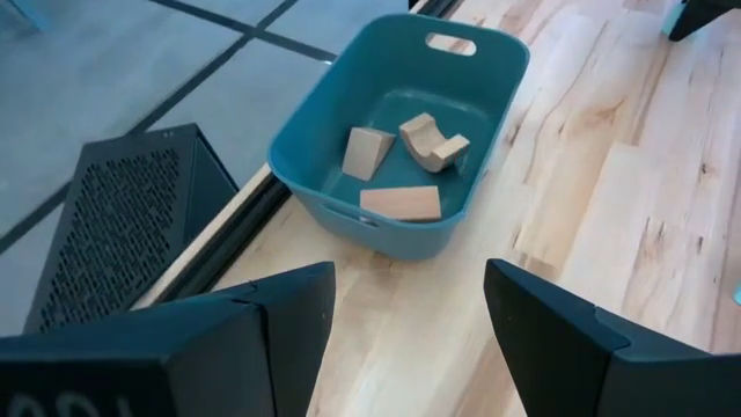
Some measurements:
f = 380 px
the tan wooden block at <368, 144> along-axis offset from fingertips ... 9 in
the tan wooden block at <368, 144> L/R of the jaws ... Left
